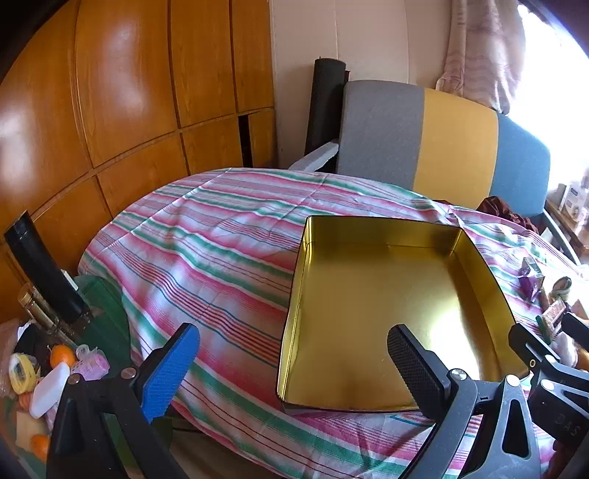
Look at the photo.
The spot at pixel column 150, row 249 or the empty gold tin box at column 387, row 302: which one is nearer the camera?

The empty gold tin box at column 387, row 302

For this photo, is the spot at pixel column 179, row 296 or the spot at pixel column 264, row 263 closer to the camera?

The spot at pixel column 179, row 296

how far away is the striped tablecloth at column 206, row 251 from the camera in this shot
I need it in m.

~0.378 meters

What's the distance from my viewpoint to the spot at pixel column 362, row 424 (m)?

~0.164 meters

